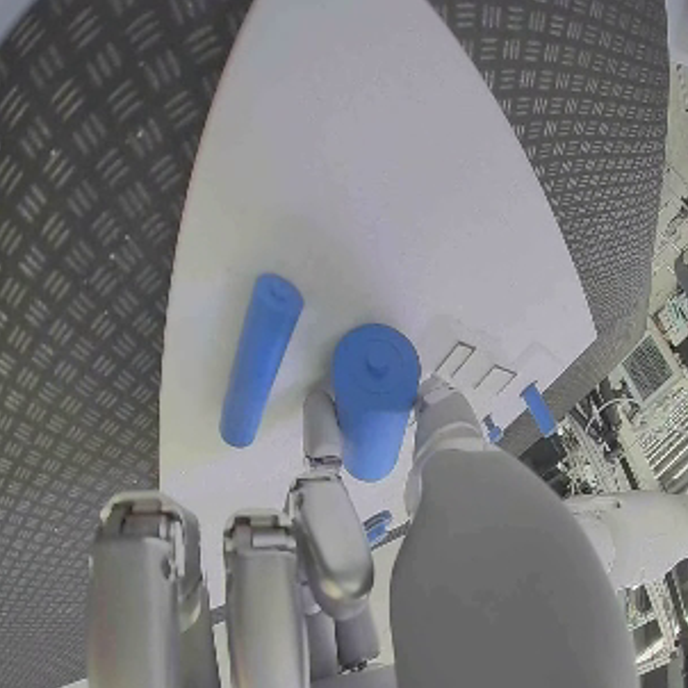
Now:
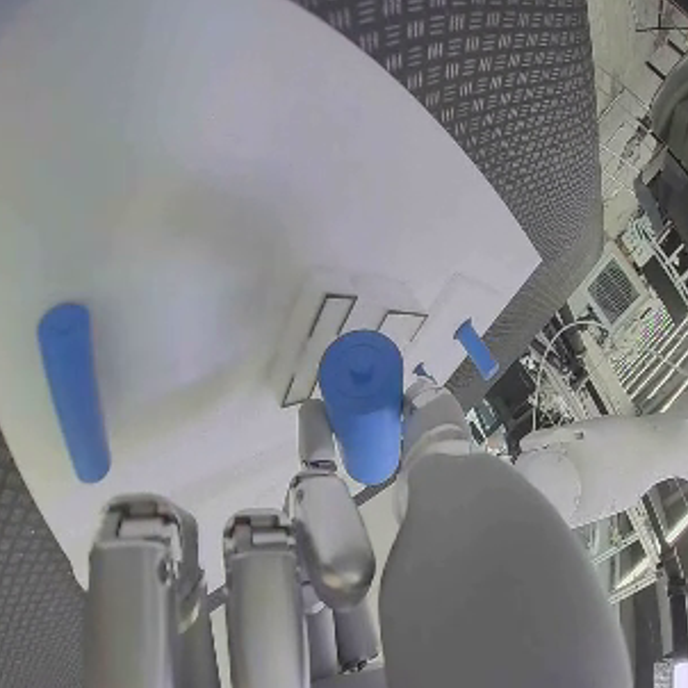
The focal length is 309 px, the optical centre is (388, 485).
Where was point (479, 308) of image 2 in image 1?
[544, 373]
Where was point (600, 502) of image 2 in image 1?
[630, 570]
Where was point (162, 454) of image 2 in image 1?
[275, 445]
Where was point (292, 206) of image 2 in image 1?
[448, 259]
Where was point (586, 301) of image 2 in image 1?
[621, 376]
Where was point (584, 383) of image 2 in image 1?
[616, 456]
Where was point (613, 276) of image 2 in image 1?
[648, 352]
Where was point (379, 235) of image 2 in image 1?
[494, 298]
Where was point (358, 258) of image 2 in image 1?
[476, 314]
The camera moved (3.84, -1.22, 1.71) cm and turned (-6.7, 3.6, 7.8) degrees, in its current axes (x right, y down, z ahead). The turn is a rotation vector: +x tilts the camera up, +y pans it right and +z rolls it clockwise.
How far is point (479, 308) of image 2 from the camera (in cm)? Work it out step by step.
In image 1: (544, 373)
Lens distortion: too large to triangulate
Estimated depth ≈ 24.9 cm
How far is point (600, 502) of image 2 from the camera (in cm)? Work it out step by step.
In image 1: (630, 570)
Lens distortion: too large to triangulate
Estimated depth ≈ 32.8 cm
